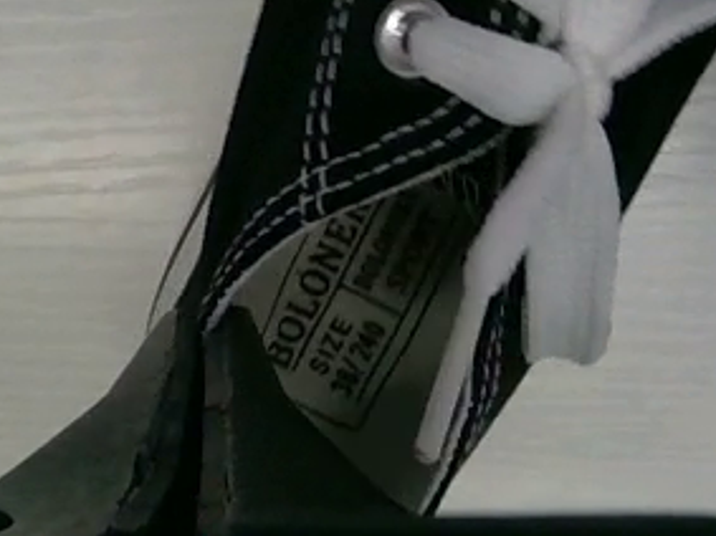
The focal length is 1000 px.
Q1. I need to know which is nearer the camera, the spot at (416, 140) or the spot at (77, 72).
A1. The spot at (416, 140)

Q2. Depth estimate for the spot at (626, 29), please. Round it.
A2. 12 centimeters

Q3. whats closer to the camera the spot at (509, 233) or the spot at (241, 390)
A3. The spot at (241, 390)

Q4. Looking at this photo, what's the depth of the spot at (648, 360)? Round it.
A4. 22 centimeters

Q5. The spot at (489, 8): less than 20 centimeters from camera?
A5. Yes

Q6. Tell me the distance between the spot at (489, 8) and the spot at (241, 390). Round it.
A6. 6 centimeters

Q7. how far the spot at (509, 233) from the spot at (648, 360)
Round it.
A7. 11 centimeters

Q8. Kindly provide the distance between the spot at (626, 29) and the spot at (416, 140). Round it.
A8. 3 centimeters

